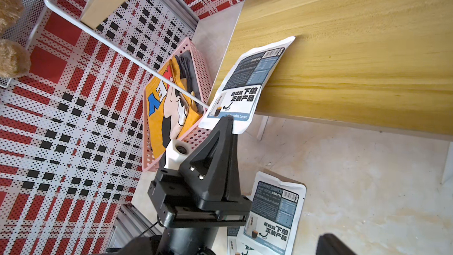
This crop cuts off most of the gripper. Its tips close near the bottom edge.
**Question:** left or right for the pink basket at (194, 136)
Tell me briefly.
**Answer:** From what I can see, left.

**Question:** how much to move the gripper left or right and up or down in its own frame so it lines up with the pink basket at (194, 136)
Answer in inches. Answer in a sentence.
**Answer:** Move 3.7 inches to the left and 5.0 inches down.

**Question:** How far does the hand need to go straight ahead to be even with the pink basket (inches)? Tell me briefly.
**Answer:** Approx. 15.1 inches.

